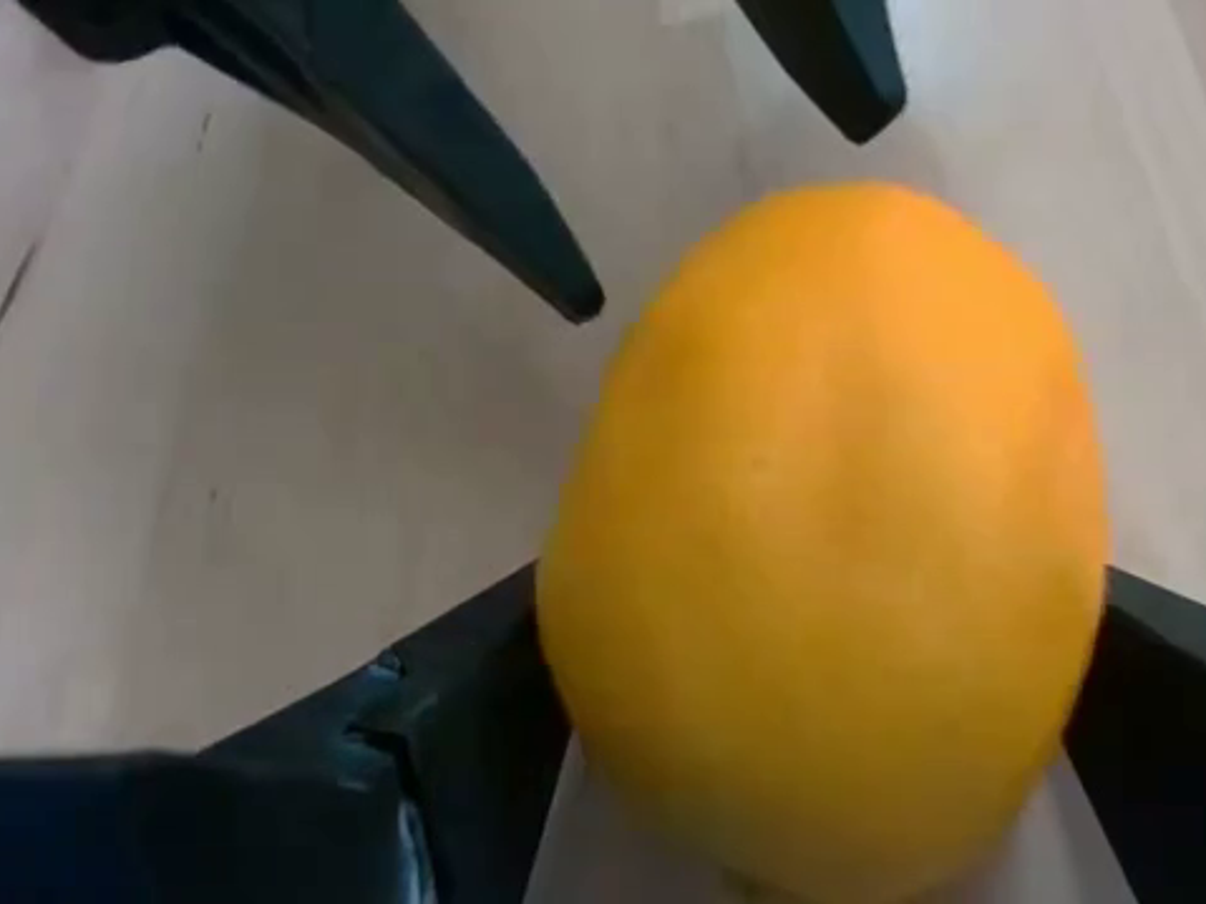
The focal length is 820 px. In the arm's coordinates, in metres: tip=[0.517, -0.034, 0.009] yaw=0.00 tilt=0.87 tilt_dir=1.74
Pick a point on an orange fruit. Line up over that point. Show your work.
Orange fruit: at (827, 530)
Going straight down, the gripper lands at: (797, 589)
Offset right in the image ~ 0.006 m
Offset up in the image ~ -0.008 m, ignoring height (the point only appears above the landing spot because of the viewpoint)
Image right, in the arm's axes = (cos(yaw), sin(yaw)) = (cos(0.00), sin(0.00)) = (1.000, 0.000)
Image up, in the arm's axes = (-sin(yaw), cos(yaw)) = (0.000, 1.000)
Move = offset right * image right + offset up * image up = 0.006 * (1.000, 0.000) + (-0.008) * (0.000, 1.000) = (0.006, -0.008) m
New position = tip + move = (0.517, -0.034) + (0.006, -0.008) = (0.523, -0.042) m
Length of the move = sqrt(0.006**2 + (-0.008)**2) = 0.010 m
Lined up before moving (within 0.02 m)? 0.010 < 0.02, so yes
